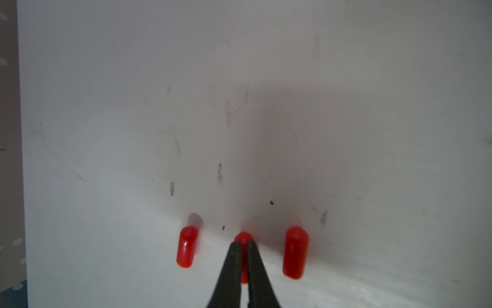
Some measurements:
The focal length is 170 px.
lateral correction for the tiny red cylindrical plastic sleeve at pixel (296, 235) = right
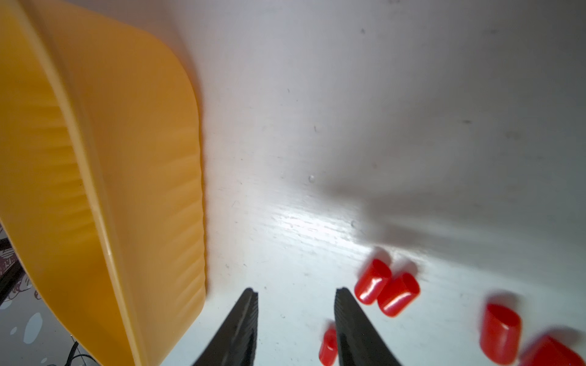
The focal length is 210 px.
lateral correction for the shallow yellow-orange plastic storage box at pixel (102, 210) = left
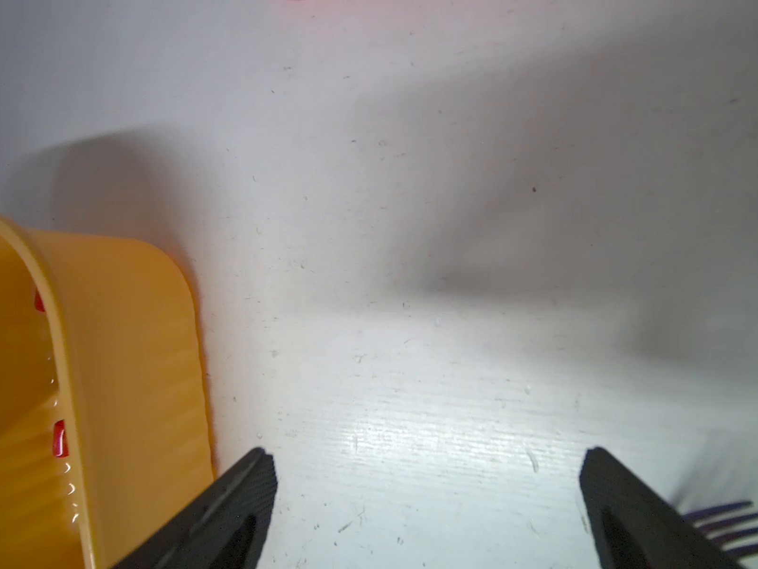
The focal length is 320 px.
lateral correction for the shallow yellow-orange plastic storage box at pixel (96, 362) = left
